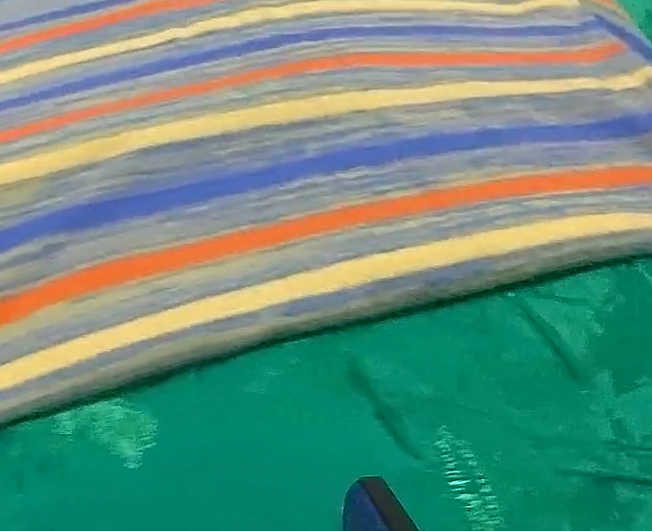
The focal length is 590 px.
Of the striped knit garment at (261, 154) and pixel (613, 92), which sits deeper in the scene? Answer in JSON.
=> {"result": "pixel (613, 92)"}
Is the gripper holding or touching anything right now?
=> No, nothing appears to be held, and the dark tip at the bottom edge is clear of the striped fabric.
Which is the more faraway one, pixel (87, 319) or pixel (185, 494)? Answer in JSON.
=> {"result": "pixel (87, 319)"}
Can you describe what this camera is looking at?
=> A piece of soft fabric with blue, orange and yellow stripes on a mottled grey background fills the upper part of the view. It lies on a shiny green surface with some creases and pale reflections. The tip of a dark object, possibly part of the gripper, pokes in at the bottom edge.
